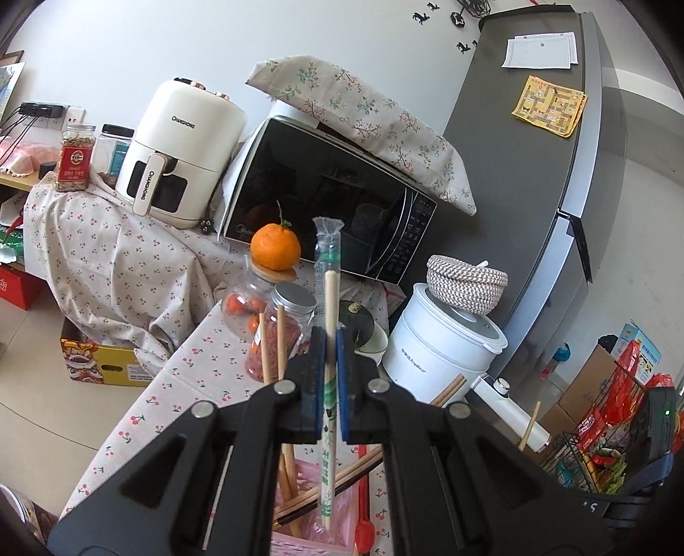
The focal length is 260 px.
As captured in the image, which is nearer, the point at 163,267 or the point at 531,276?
the point at 163,267

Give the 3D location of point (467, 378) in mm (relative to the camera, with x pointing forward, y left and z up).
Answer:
(403, -250, -199)

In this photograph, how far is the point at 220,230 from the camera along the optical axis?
47.6cm

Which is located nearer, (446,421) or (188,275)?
(446,421)

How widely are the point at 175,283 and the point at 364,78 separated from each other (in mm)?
824

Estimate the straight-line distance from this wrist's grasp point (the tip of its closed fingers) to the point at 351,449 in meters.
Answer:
0.271

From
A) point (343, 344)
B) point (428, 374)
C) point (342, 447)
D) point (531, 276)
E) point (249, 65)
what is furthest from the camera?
point (249, 65)

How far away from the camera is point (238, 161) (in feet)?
1.585

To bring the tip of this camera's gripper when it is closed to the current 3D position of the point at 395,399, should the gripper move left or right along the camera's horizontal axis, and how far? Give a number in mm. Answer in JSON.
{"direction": "right", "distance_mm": 20}

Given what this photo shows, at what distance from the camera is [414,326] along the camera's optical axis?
1.485 feet

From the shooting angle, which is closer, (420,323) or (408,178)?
(420,323)

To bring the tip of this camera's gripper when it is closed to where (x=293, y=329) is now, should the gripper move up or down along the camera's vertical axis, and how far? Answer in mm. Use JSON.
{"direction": "down", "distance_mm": 43}

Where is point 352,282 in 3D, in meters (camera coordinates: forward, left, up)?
(0.681, -0.056, -0.035)

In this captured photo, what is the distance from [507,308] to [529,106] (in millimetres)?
626

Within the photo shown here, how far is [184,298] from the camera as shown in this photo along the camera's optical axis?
0.464 metres

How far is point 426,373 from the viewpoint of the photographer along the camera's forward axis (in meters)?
0.421

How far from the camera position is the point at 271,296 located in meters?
0.321

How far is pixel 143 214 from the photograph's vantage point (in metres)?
0.383

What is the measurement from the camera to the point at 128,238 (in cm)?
39.1

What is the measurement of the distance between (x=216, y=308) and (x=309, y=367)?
429mm

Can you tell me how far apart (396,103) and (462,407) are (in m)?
0.551

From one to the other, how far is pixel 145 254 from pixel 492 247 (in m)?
0.825

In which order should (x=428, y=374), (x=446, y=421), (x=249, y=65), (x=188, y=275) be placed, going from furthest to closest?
(x=249, y=65), (x=188, y=275), (x=428, y=374), (x=446, y=421)

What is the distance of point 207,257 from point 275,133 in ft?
0.900

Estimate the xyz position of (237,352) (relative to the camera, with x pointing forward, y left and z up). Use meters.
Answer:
(0.385, 0.147, -0.131)

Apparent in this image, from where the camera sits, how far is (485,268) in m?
0.411

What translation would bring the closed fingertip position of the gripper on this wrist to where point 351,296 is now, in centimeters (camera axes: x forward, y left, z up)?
(55.0, -5.5, -3.6)
